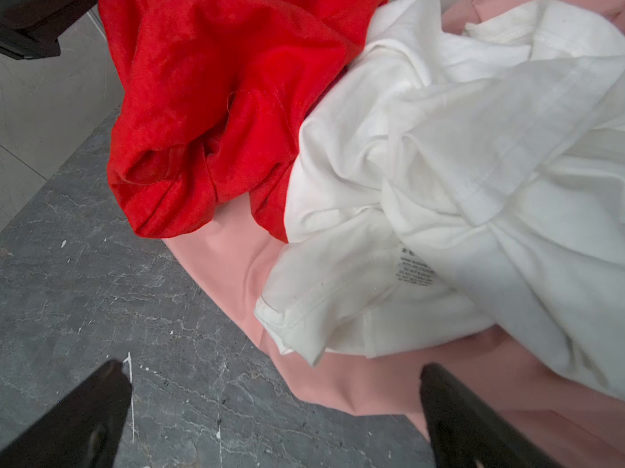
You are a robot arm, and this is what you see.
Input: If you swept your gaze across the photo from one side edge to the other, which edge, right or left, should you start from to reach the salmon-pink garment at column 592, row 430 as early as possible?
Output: Right
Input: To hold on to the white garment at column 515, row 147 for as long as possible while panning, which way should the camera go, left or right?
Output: Right
